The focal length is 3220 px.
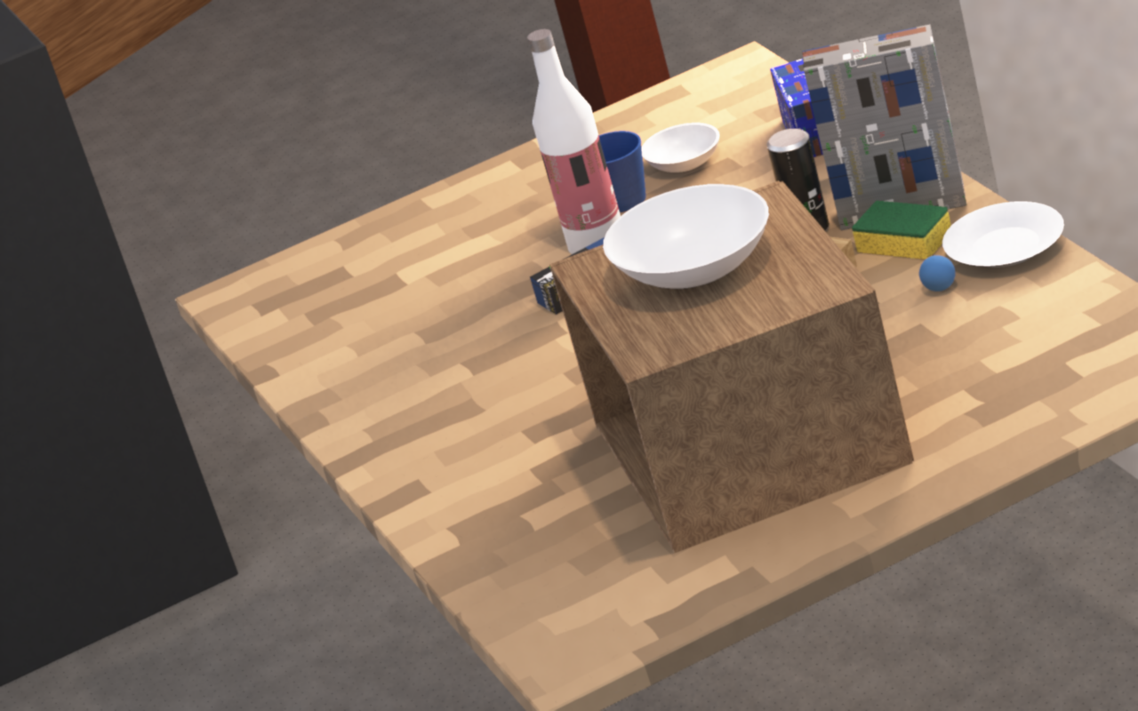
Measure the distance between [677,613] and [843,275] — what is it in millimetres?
406

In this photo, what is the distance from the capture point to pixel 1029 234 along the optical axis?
12.730ft

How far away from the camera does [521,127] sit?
6311 millimetres

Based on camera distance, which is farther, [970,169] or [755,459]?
[970,169]

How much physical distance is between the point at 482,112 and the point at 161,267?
0.724 meters

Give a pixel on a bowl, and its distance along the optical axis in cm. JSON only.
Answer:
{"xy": [681, 147], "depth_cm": 429.0}

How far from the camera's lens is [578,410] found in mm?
3799

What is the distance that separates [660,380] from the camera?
339.7 cm

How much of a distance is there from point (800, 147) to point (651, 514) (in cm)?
60.0

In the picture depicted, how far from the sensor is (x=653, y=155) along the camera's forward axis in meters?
4.273

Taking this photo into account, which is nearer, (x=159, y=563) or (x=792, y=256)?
(x=792, y=256)

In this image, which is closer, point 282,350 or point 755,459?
point 755,459

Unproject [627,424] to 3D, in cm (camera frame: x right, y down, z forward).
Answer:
(6.7, 8.0, 373.2)

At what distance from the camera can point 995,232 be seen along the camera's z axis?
12.808 feet

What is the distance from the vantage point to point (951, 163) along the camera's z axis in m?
3.954

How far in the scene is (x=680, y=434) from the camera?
3433mm

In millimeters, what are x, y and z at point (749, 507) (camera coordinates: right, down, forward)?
(195, 165, 3499)

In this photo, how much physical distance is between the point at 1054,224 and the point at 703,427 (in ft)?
2.140
